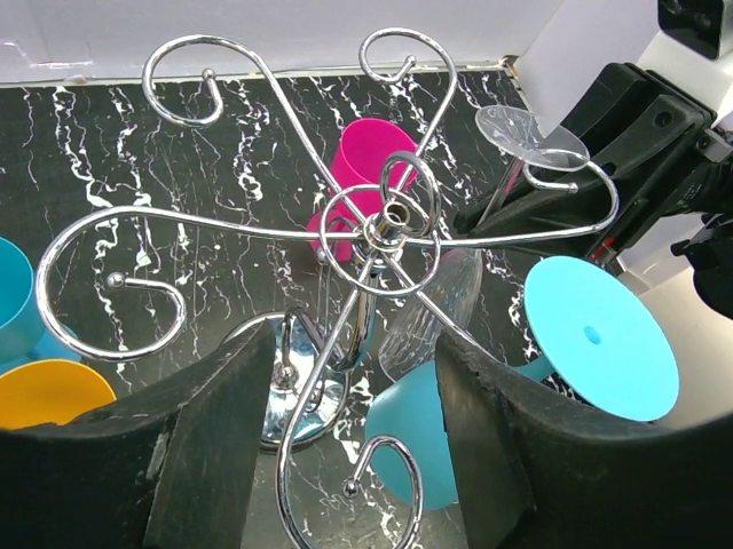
Relative to the camera, the surface at [703, 165] sits at a depth of 22.8 cm.
The segment joining the surface at [199, 429] and the surface at [693, 222] has a length of 76.0 cm.
Seen from the camera, the surface at [199, 429] lies at a depth of 8.2 cm.
Checking the surface at [693, 222] against the surface at [570, 403], the farther from the camera turns out to be the surface at [693, 222].
